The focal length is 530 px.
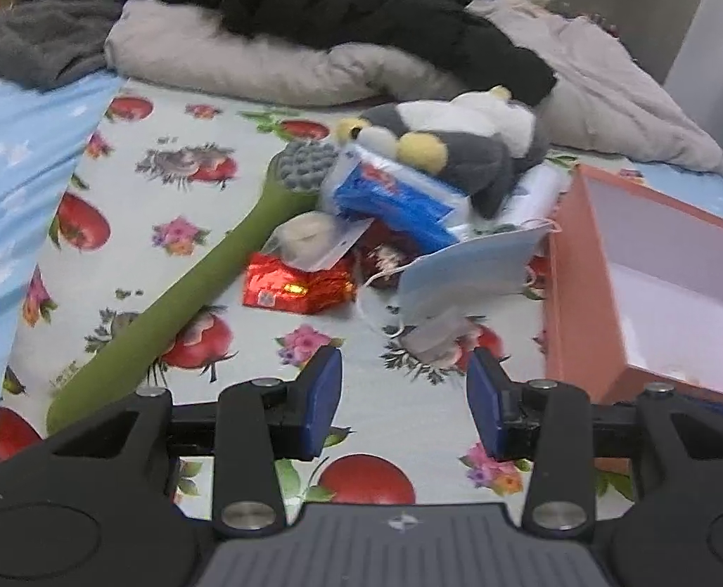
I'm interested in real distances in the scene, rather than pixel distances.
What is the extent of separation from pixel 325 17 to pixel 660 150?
723 mm

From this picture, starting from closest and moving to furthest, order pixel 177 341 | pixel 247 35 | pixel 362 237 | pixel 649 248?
pixel 177 341, pixel 362 237, pixel 649 248, pixel 247 35

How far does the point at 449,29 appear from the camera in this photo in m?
0.73

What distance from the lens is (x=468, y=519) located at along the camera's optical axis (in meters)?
0.06

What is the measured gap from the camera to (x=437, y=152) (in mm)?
542

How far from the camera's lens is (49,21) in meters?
0.72

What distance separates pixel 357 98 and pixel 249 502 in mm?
774

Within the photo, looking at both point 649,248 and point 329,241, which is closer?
point 329,241

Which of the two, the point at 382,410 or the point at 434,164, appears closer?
the point at 382,410

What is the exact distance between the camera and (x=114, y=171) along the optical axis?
1.764ft

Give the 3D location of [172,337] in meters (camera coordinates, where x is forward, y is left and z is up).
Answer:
(0.405, 0.152, -0.037)

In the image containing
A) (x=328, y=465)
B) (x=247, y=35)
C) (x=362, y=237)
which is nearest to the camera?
(x=328, y=465)

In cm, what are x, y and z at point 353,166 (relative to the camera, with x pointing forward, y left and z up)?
(49.7, 0.9, 12.2)

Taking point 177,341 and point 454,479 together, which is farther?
point 177,341

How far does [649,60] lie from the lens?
6.158 ft

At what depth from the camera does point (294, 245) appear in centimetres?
49.9

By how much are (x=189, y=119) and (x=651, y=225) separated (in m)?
0.62

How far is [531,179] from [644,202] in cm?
15.5

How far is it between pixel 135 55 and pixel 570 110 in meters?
0.74

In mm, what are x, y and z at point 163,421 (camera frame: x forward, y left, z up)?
(91, 37, -24)

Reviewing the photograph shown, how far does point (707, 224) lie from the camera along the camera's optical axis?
0.57 metres

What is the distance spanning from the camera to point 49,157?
52.5 centimetres

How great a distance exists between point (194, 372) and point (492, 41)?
0.65 metres
